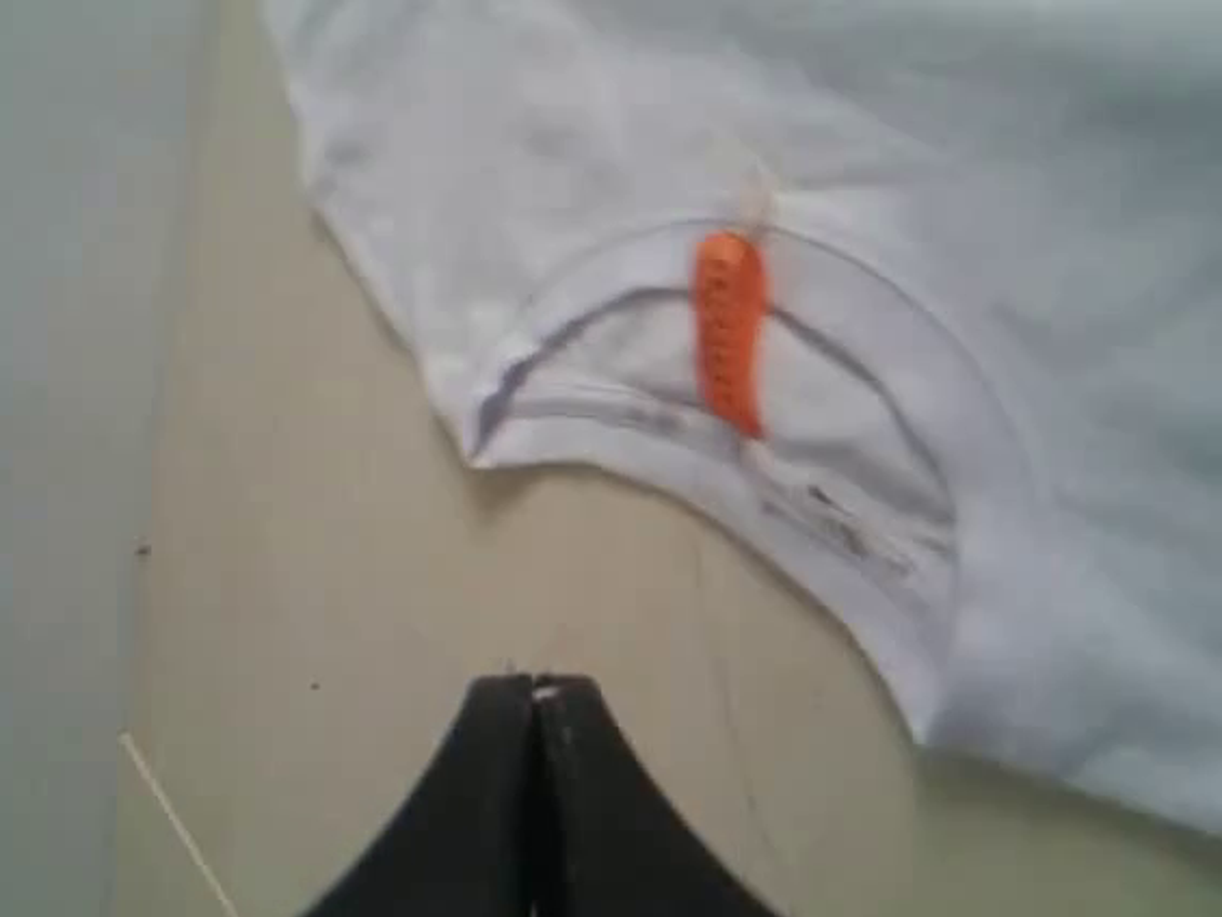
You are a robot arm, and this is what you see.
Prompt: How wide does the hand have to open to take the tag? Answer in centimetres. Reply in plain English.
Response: Width-wise, the tag comes in at 1.6 centimetres.

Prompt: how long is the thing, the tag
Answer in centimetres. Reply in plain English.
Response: The maximum extent of the tag is roughly 4.8 centimetres.

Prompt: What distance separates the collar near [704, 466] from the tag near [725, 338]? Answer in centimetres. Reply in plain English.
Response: The estimated distance from the tag to the collar is 3.8 centimetres.

